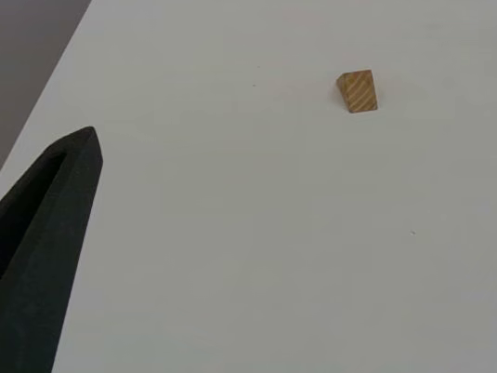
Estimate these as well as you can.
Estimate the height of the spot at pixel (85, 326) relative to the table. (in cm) 0.0 centimetres
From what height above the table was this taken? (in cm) 31.7 centimetres
